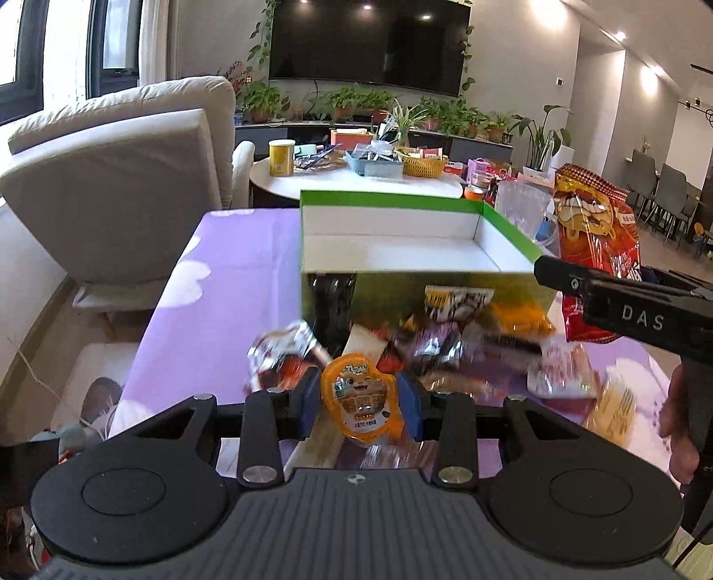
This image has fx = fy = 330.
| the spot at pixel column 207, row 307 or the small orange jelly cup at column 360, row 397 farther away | the spot at pixel column 207, row 307 |
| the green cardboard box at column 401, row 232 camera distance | 19 in |
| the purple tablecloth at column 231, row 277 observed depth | 14 in |
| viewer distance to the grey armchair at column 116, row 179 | 20 in |
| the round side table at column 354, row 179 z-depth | 41 in |
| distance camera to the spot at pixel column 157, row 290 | 34 in |
